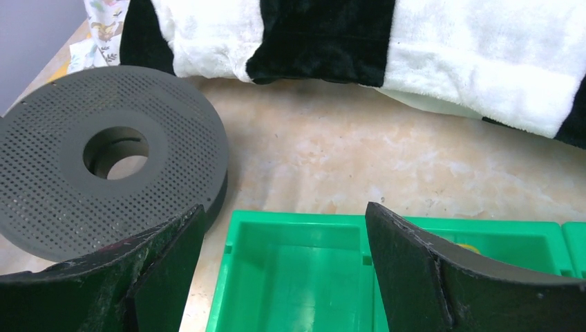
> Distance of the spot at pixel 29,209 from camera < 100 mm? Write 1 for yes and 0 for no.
0
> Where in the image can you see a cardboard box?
This image doesn't seem to have a cardboard box in it.
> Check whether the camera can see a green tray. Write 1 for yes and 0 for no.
1
